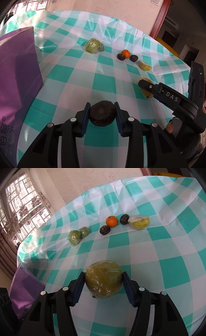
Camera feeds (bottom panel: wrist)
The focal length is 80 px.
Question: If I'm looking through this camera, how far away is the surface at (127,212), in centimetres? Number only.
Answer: 26.6

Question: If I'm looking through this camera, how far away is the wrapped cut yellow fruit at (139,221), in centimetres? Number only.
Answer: 17.5

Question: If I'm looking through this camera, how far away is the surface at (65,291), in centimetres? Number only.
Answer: 6.9

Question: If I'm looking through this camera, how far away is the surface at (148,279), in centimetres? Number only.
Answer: 11.2

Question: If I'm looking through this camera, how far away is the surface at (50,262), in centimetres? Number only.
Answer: 31.4

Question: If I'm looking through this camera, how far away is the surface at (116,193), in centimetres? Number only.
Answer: 26.3

